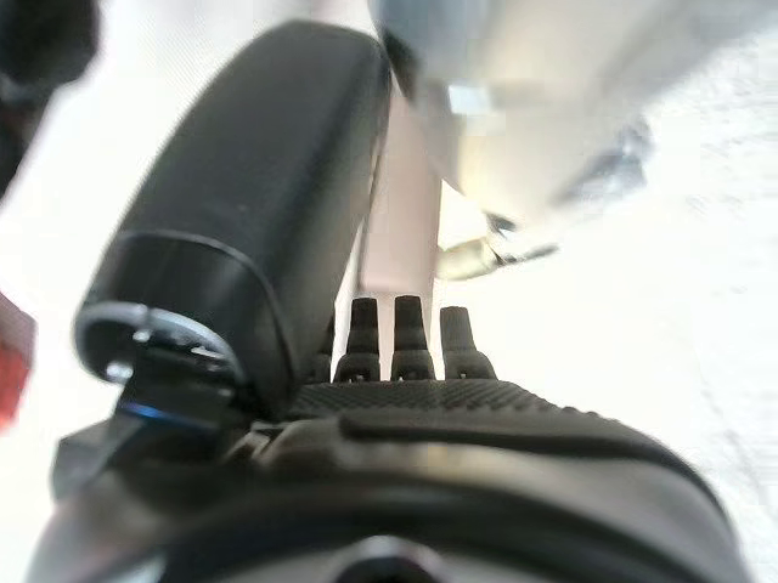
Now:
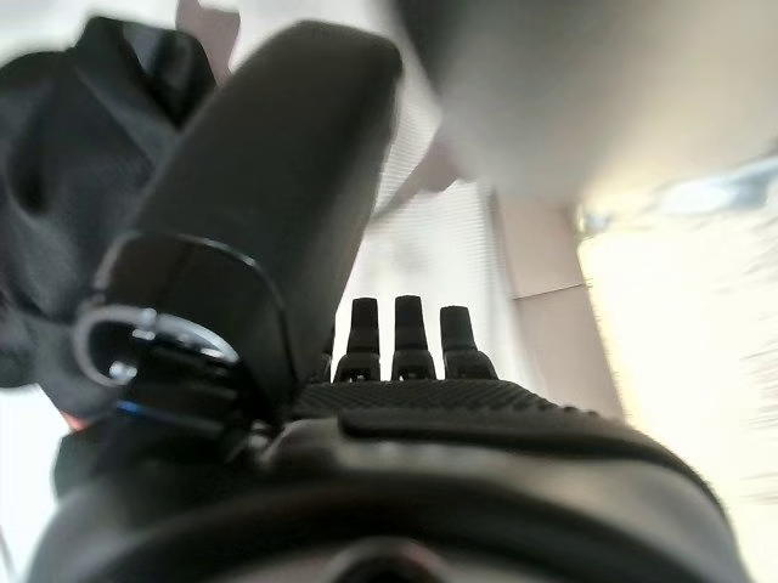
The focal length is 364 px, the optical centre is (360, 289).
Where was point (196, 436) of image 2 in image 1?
on the gripper
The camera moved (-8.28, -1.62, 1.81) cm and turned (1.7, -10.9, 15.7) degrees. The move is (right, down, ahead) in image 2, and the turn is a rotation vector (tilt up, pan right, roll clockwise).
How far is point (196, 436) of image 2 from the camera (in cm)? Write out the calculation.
Match in image 1: it moves with the camera, so can't triangulate
Depth ≈ 4.9 cm
